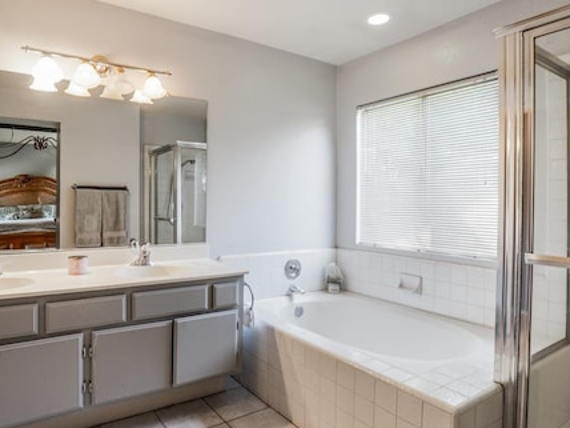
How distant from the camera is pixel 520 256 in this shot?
175cm

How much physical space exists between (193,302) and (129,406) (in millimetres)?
719

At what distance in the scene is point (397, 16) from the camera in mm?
2779

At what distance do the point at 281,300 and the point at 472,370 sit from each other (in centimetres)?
149

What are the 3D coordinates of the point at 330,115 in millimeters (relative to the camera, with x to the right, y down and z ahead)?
(380, -854, 3593)

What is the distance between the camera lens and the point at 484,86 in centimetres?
273

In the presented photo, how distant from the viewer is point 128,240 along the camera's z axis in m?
2.47

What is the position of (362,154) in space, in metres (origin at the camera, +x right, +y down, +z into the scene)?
(0.64, -0.50, 3.47)

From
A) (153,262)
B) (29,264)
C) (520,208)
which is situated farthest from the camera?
(153,262)

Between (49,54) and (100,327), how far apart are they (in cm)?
161

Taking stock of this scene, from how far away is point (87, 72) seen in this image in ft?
7.51

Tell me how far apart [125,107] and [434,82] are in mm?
2116

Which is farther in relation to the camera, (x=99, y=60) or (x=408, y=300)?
(x=408, y=300)

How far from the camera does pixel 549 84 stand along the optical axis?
1.93 m

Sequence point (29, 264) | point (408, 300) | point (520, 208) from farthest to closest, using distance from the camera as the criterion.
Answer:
point (408, 300)
point (29, 264)
point (520, 208)

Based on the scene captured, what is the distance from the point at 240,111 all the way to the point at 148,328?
175cm

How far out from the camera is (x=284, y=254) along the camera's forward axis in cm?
323

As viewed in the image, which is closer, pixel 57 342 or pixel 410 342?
pixel 57 342

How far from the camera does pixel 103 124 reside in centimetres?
243

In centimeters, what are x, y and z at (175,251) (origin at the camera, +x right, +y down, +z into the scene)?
(-78, 26, 267)

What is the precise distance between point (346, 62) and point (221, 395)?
2.85 m

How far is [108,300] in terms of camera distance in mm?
1908
